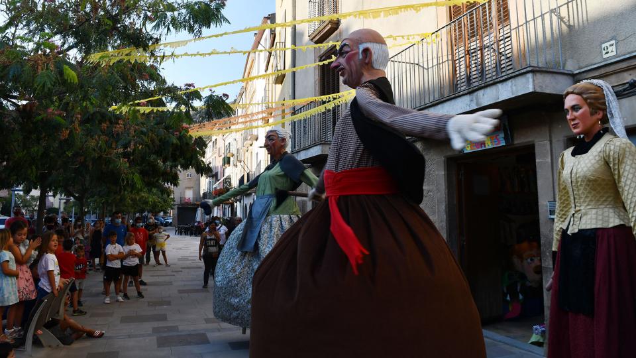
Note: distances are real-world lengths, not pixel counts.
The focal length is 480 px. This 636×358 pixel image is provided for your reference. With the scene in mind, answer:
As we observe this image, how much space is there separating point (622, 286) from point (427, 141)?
513 centimetres

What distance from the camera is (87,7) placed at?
23.9 ft

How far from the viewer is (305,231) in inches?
70.4

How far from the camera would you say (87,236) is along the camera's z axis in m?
13.5

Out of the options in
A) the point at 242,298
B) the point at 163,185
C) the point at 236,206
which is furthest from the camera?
the point at 236,206

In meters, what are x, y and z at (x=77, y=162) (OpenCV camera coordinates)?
(-4.55, -0.31, 9.10)

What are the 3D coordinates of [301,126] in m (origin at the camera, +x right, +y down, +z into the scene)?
(-0.48, -1.49, 13.75)

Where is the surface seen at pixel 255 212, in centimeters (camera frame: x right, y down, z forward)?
(-58, 31, 448)

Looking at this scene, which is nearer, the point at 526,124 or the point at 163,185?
the point at 526,124

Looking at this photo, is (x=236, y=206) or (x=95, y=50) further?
(x=236, y=206)

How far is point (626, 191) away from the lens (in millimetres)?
2449

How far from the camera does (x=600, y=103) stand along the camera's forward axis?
2656 mm

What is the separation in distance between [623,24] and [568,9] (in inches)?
29.4

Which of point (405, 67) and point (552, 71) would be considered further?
point (405, 67)

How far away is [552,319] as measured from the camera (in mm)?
2732

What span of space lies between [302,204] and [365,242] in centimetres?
1275

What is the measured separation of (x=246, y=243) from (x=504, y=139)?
11.9 feet

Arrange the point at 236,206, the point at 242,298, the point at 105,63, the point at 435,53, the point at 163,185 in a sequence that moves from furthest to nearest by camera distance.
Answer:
the point at 236,206
the point at 163,185
the point at 435,53
the point at 105,63
the point at 242,298

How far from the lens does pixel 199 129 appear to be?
1154 centimetres

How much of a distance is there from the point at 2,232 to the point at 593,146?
18.0 ft

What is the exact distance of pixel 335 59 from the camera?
2.10 metres

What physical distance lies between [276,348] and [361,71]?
1.14 meters

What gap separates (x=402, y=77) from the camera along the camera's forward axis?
845 centimetres
